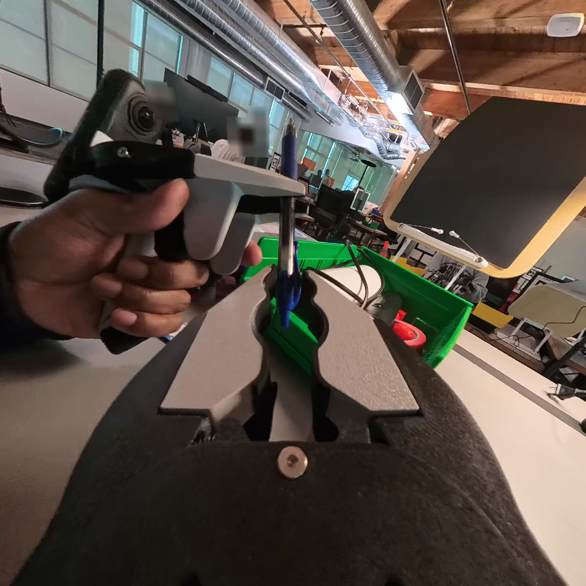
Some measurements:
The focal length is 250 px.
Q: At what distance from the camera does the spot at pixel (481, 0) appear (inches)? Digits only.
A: 98.1
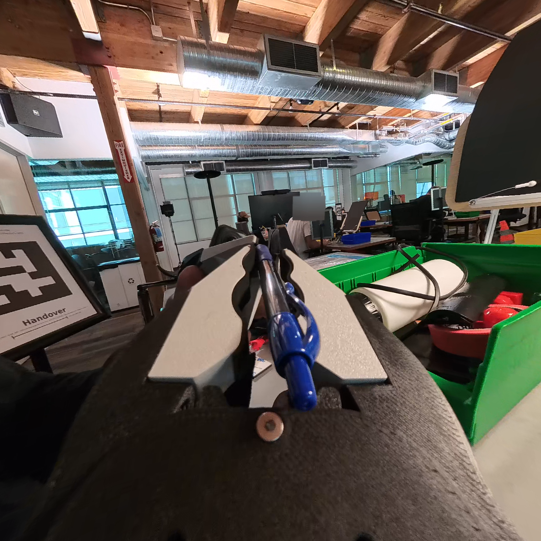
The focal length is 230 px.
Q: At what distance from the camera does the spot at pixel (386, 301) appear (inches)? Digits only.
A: 11.4
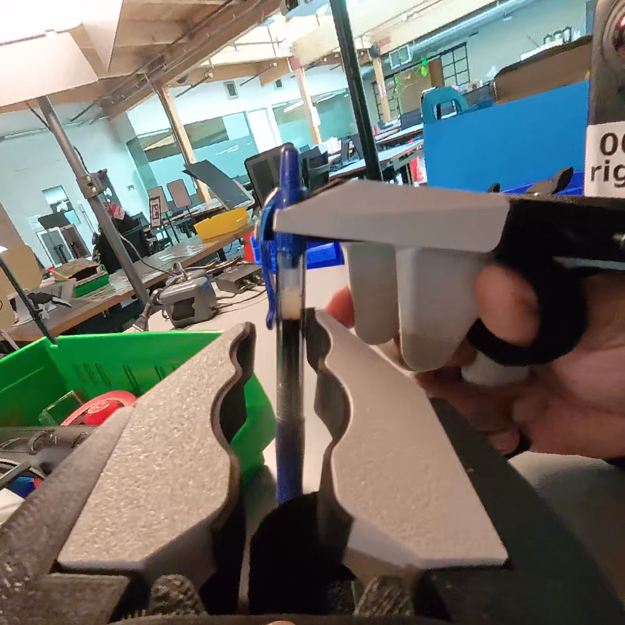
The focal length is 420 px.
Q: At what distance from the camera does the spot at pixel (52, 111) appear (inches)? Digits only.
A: 28.0
